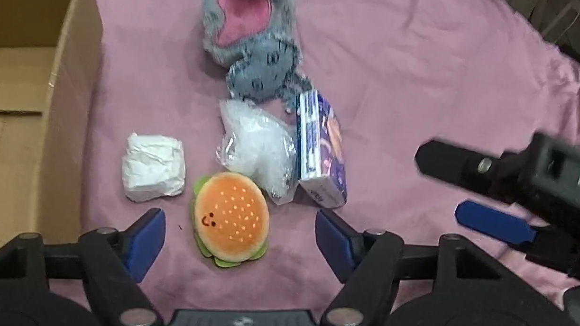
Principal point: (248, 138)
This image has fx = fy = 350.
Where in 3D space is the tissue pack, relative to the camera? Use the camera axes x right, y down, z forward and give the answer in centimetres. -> [5.1, 1.0, 21.8]
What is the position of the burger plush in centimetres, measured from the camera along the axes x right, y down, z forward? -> [-0.7, 5.7, 20.9]
